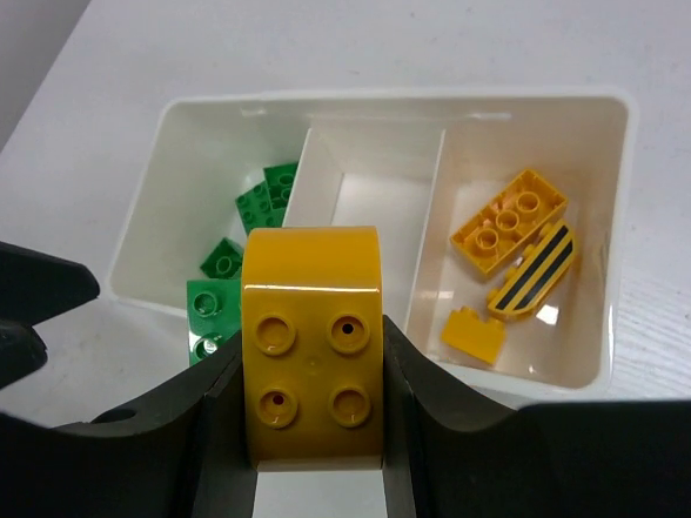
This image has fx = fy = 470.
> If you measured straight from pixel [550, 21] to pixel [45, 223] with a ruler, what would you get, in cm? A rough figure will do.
49 centimeters
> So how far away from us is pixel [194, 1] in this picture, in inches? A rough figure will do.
19 inches
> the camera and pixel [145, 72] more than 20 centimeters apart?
Yep
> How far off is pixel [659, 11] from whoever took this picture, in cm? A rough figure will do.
30 centimeters
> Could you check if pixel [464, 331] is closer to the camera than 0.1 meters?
Nope
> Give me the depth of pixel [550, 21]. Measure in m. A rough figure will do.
0.33 meters
